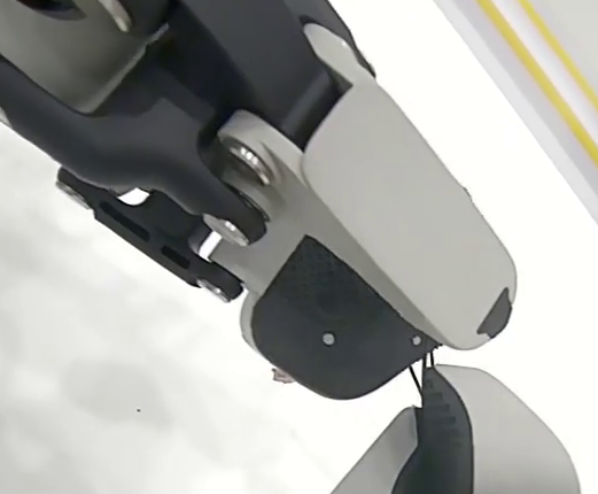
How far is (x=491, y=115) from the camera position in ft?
1.543

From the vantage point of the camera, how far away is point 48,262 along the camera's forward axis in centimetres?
26.4

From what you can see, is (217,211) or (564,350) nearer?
(217,211)

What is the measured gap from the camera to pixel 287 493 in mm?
243

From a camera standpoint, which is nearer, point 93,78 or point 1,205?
point 93,78

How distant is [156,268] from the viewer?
28.2 cm

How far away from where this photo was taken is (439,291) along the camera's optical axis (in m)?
0.093

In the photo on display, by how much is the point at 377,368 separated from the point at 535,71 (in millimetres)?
1839

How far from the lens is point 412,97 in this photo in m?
0.435

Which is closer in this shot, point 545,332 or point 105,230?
point 105,230

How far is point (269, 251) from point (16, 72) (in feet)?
0.139

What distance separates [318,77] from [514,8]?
6.274 ft

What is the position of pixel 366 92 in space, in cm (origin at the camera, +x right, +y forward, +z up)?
(0.9, 8.3, 2.1)

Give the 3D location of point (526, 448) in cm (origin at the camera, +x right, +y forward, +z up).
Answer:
(3.6, 8.3, -3.3)

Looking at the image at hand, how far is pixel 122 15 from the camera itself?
75 mm

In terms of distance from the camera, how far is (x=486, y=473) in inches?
3.15

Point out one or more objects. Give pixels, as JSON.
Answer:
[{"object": "thin black zip tie", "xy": [416, 379]}]

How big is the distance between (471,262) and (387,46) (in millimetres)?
391
